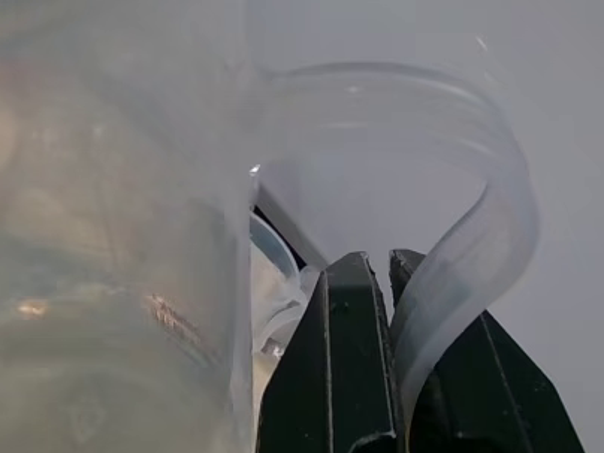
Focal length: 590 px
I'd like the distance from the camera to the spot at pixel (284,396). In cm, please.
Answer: 6.5 cm
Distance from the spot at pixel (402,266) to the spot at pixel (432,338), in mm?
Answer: 15 mm
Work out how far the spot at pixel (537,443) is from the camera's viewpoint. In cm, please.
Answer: 6.0 cm
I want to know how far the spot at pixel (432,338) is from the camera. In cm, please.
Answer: 7.0 cm
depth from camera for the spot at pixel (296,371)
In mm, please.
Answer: 68 mm
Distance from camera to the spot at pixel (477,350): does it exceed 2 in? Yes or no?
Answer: yes
